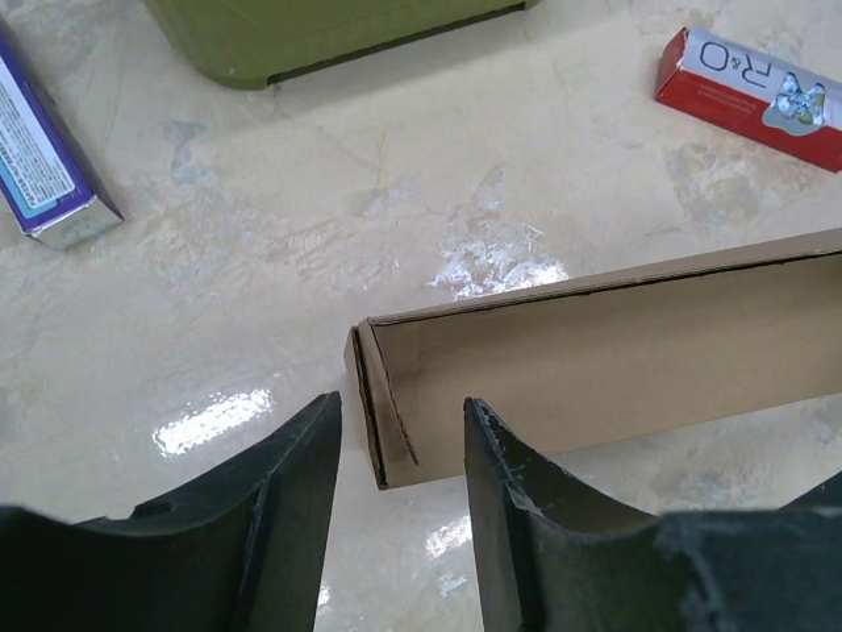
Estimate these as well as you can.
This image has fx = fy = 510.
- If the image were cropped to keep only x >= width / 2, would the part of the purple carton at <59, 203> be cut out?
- yes
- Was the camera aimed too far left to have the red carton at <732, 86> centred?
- yes
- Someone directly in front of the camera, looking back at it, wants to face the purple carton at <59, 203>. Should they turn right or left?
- right
